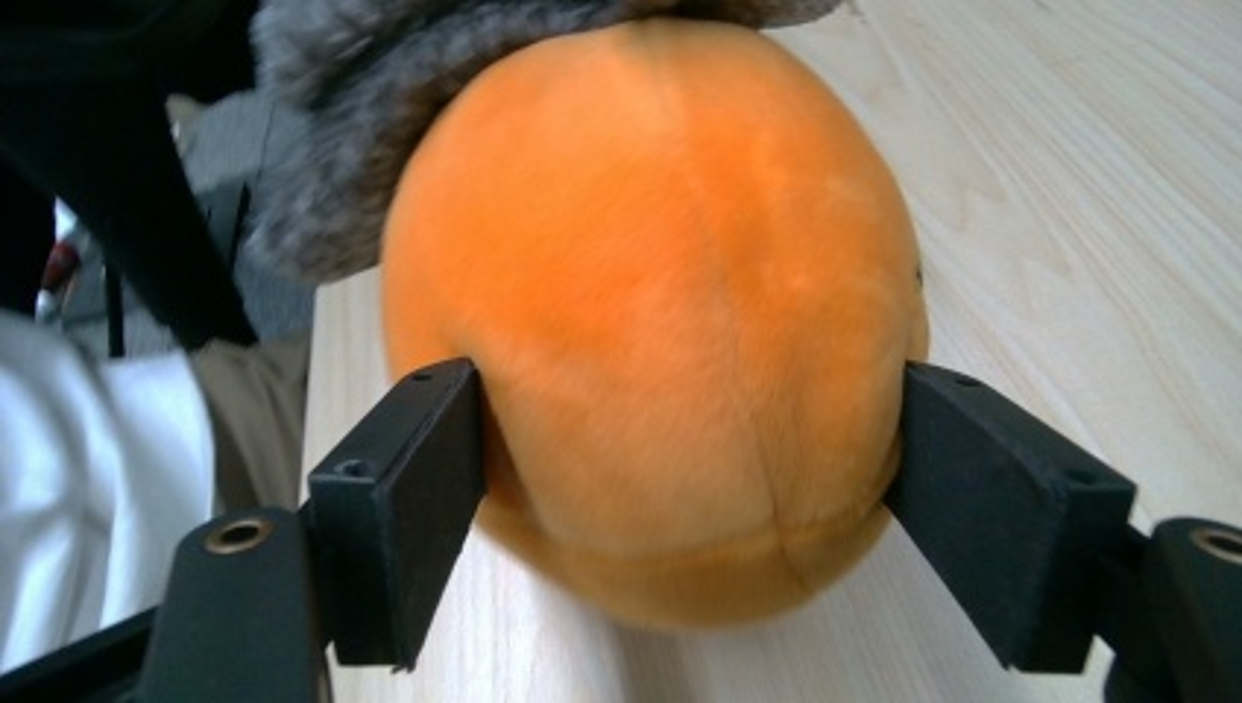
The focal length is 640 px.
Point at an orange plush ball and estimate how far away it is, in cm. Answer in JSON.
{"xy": [654, 250], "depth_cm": 10.2}
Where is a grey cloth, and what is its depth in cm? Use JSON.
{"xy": [367, 62], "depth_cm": 12.8}
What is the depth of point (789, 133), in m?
0.09
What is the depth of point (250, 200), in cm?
132.5
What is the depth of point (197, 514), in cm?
26.5
